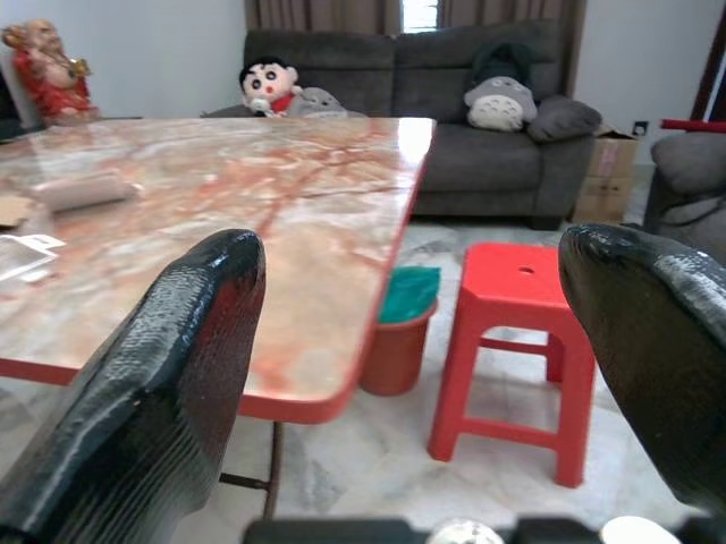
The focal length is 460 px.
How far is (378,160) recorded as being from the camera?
0.709m

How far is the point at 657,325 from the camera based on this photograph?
2.76 inches

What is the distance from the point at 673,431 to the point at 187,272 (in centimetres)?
7.9

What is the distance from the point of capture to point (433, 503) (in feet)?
3.117

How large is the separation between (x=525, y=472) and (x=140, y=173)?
972mm

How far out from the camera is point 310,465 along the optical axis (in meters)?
1.055

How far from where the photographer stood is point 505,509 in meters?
0.930

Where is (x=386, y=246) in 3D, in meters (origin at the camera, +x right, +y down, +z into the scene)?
(0.025, -0.018, 0.433)

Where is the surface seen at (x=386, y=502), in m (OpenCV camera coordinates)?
(0.057, 0.497, 0.958)

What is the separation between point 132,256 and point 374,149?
0.462 metres

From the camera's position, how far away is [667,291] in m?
0.067

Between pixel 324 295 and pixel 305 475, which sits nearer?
pixel 324 295

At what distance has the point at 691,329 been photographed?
0.063 metres

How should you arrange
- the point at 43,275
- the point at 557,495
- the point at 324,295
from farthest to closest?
1. the point at 557,495
2. the point at 43,275
3. the point at 324,295

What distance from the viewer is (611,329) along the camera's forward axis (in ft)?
0.271

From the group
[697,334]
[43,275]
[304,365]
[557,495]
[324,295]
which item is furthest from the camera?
[557,495]

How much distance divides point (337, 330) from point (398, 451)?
0.862 metres

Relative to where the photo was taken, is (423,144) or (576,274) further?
(423,144)

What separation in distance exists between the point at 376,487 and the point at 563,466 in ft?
1.301

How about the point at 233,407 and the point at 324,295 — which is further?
the point at 324,295

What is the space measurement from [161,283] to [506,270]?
95.2 centimetres

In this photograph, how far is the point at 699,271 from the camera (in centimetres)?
6.7

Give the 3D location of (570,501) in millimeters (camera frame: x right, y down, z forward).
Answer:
(436, 488, 941)
